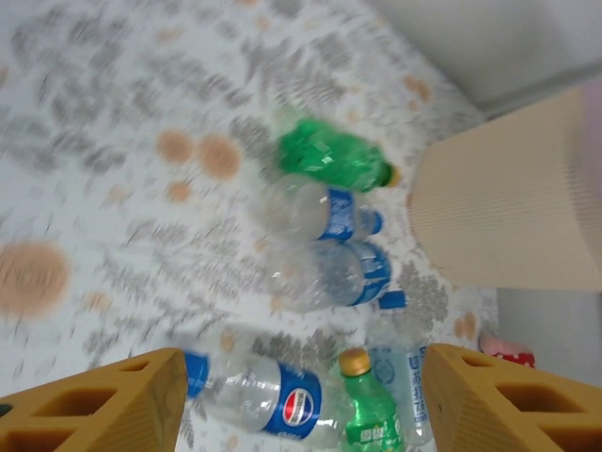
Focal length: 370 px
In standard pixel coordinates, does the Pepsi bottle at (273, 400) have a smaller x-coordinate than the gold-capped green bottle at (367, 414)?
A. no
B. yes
B
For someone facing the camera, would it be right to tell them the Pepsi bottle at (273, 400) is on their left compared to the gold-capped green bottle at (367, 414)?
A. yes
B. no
B
